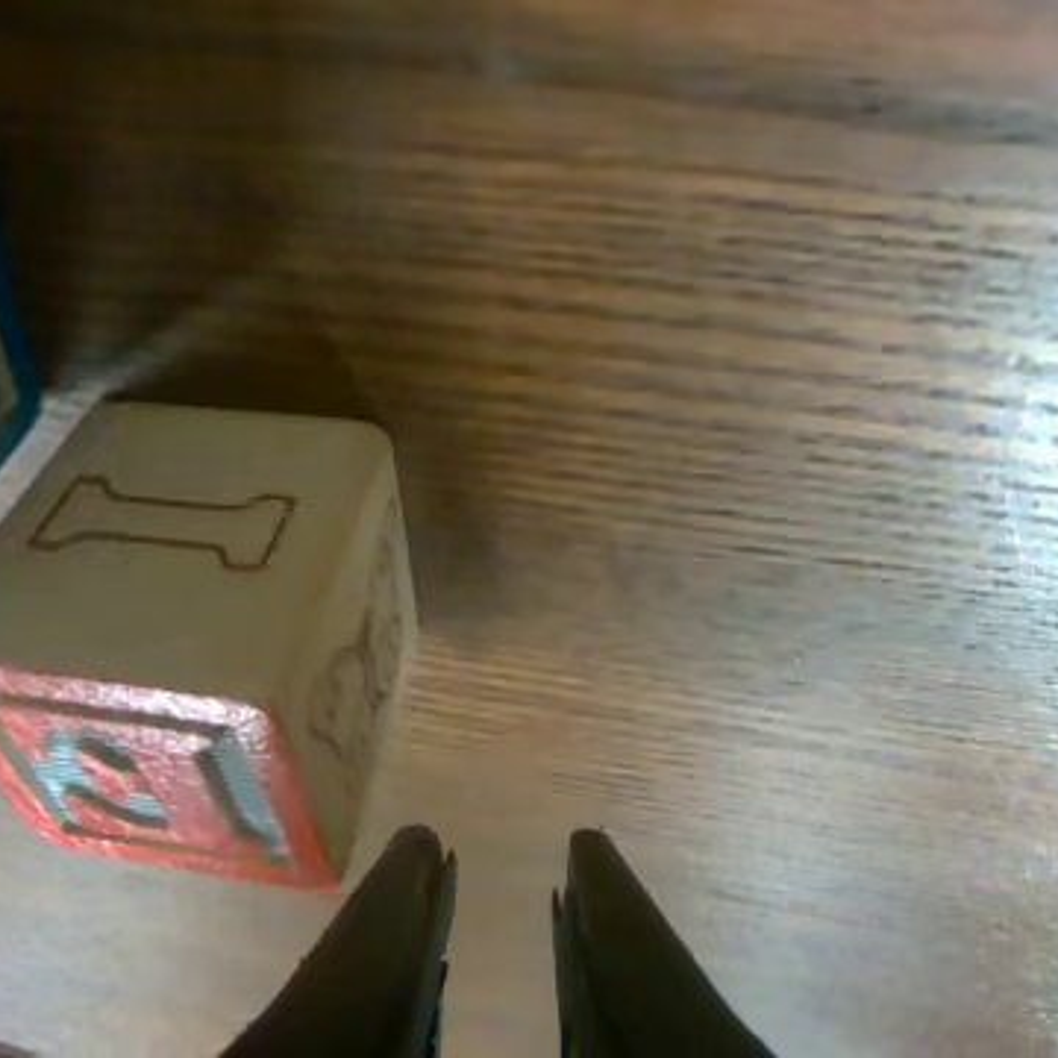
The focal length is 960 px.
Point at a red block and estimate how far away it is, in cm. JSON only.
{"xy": [168, 706], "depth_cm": 6.6}
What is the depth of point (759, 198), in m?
0.065
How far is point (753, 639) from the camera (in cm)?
9.7
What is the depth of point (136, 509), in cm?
7.7
